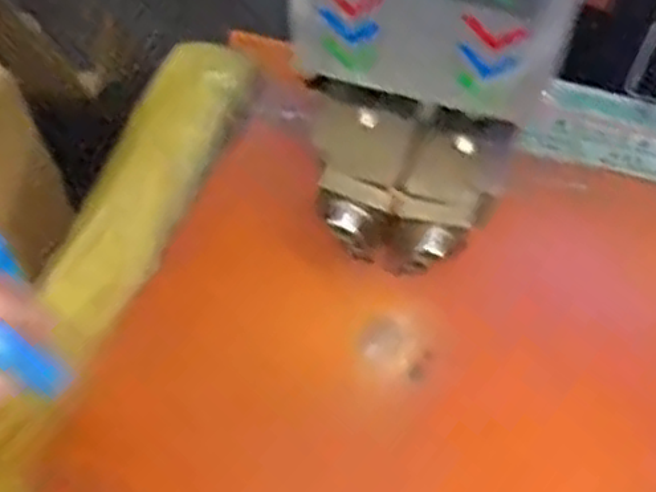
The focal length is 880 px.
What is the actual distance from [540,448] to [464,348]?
0.151 feet

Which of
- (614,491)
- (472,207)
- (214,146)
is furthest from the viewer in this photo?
(214,146)

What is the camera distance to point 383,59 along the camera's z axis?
0.748 ft

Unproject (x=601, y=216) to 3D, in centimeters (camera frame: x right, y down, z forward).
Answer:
(10.8, -1.2, 34.3)

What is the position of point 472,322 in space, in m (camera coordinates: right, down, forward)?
(0.054, 0.029, 0.329)

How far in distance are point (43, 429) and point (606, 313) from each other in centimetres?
21.0

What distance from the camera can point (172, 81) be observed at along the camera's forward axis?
1.247 ft

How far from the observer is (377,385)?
330 millimetres

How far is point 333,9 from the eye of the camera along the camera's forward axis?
0.221 meters

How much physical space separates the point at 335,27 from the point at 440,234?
65 millimetres

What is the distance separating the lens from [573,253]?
1.101ft

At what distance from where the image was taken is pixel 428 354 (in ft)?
1.079

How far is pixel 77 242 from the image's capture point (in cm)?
35.1

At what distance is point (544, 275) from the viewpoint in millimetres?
333

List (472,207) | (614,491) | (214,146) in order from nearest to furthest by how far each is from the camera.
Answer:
(472,207), (614,491), (214,146)

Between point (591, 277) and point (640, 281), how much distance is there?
0.020 metres

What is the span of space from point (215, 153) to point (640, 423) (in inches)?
7.99

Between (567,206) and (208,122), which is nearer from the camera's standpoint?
(567,206)

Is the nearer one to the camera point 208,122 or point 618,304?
point 618,304

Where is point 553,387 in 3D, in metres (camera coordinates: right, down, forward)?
(0.084, 0.053, 0.325)

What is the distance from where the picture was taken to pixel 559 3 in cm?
19.6

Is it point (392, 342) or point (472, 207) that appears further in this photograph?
point (392, 342)
